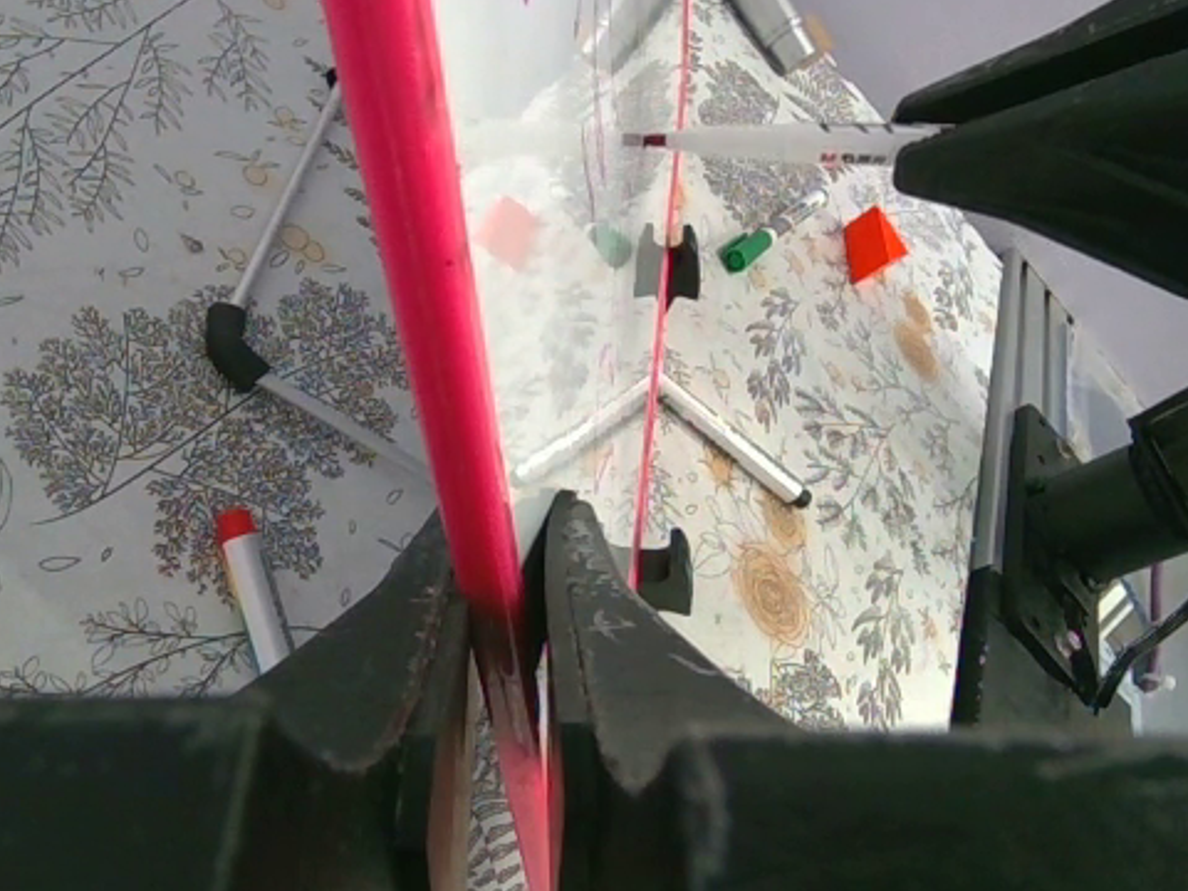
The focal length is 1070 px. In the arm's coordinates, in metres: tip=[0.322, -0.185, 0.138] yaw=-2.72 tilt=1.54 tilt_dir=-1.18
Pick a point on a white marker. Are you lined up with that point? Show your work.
White marker: at (860, 144)
Where the gripper would land if lowered straight down: (150, 767)
Offset right in the image ≈ 0.088 m
Offset up in the image ≈ 0.126 m
Image right, in the arm's axes = (cos(yaw), sin(yaw)) = (cos(-2.72), sin(-2.72)) = (-0.912, -0.409)
Image up, in the arm's axes = (-sin(yaw), cos(yaw)) = (0.409, -0.912)
Move = offset right × image right + offset up × image up = 0.088 × (-0.912, -0.409) + 0.126 × (0.409, -0.912) = (-0.029, -0.151) m
Goal = tip + move = (0.322, -0.185) + (-0.029, -0.151) = (0.293, -0.336) m
Distance to move = √((-0.029)² + (-0.151)²) = 0.154 m
Lined up (within 0.02 m)? 0.154 ≥ 0.02, so no
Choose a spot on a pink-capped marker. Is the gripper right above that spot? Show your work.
Pink-capped marker: at (233, 523)
Where the gripper would land if lowered straight down: (150, 767)
Offset right in the image ≈ 0.006 m
Offset up in the image ≈ 0.061 m
Image right, in the arm's axes = (cos(yaw), sin(yaw)) = (cos(-2.72), sin(-2.72)) = (-0.912, -0.409)
Image up, in the arm's axes = (-sin(yaw), cos(yaw)) = (0.409, -0.912)
Move = offset right × image right + offset up × image up = 0.006 × (-0.912, -0.409) + 0.061 × (0.409, -0.912) = (0.019, -0.058) m
Goal = tip + move = (0.322, -0.185) + (0.019, -0.058) = (0.341, -0.243) m
Distance to move = √(0.019² + (-0.058)²) = 0.061 m
Lined up (within 0.02 m)? 0.061 ≥ 0.02, so no
